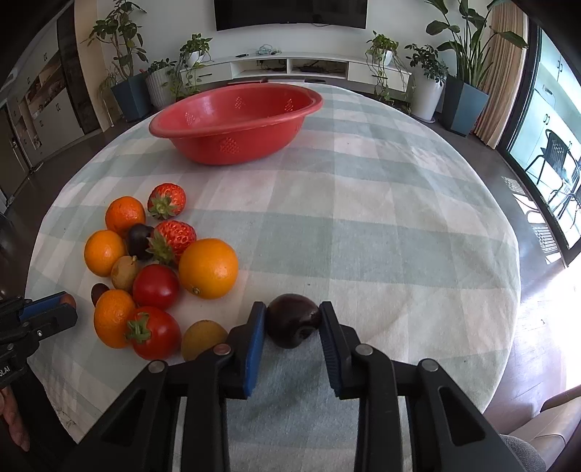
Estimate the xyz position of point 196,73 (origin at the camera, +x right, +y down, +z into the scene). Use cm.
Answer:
(-85.1, -160.3, 137.8)

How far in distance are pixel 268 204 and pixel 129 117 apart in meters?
2.74

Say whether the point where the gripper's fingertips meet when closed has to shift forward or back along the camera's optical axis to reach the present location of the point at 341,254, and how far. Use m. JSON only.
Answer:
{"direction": "forward", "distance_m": 0.024}

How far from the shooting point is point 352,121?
288mm

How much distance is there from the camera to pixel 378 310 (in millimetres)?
128

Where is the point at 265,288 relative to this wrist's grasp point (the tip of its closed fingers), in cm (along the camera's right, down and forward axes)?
(-1.7, -1.3, 1.0)

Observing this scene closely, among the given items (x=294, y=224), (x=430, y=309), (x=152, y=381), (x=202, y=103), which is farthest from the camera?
(x=202, y=103)

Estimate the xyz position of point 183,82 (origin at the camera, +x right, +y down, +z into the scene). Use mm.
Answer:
(-1003, -1578, 1445)

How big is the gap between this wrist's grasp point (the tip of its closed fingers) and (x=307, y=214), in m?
0.08

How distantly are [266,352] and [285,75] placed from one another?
2.07 m

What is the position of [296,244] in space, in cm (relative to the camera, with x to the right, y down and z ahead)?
(0.4, -0.5, 15.8)

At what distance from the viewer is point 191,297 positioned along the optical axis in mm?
134

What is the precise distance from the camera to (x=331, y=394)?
9.9 cm

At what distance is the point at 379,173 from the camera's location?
0.21 metres

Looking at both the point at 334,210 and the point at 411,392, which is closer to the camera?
the point at 411,392

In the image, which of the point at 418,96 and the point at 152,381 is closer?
the point at 152,381

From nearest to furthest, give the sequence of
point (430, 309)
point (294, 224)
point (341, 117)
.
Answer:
point (430, 309) < point (294, 224) < point (341, 117)

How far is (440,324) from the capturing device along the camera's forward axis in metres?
0.12

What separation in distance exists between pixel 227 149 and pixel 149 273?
0.12 meters

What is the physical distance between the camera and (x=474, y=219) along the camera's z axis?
17.1cm

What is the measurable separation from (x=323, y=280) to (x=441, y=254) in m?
0.10

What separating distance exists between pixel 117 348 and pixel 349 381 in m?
0.13

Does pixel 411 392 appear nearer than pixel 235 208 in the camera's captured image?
Yes

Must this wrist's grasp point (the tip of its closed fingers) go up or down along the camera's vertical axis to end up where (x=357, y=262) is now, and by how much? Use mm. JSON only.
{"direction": "up", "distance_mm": 30}

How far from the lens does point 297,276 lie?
0.14 meters

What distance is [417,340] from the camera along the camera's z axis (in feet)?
0.38

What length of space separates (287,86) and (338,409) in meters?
0.34
